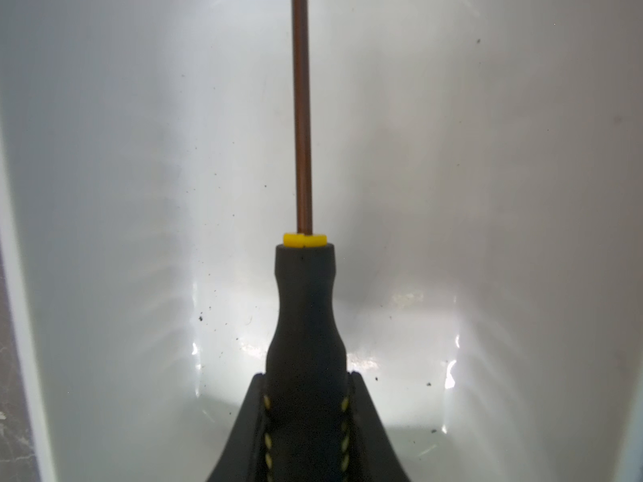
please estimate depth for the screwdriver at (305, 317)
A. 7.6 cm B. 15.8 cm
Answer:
A. 7.6 cm
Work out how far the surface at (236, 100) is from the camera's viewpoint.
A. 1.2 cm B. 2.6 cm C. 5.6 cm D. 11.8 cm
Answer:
D. 11.8 cm
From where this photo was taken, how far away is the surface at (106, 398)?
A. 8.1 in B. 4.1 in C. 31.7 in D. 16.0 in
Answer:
B. 4.1 in
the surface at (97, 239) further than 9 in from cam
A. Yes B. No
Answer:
B. No
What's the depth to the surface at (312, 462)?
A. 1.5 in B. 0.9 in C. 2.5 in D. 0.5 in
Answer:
C. 2.5 in
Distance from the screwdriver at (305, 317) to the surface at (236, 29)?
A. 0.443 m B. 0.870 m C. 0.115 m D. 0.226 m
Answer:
C. 0.115 m
